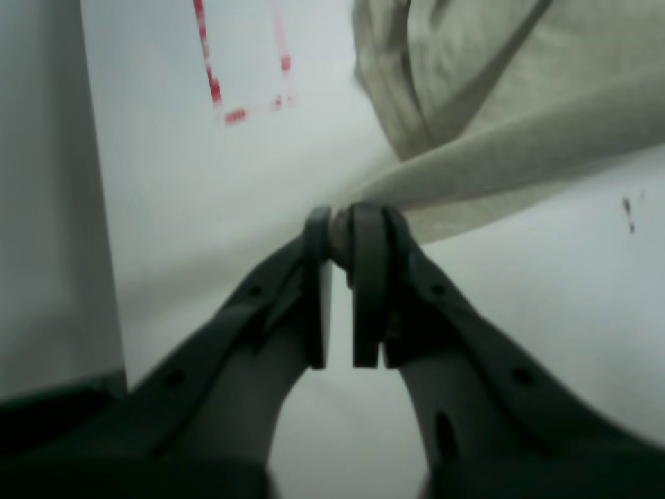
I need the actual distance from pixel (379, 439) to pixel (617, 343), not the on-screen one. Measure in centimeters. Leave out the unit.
19
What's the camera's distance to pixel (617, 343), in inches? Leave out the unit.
10
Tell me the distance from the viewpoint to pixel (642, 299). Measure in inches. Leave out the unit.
9
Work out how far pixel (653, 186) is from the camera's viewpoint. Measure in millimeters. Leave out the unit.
243
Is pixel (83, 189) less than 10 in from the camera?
no
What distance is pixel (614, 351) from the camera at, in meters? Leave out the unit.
0.24
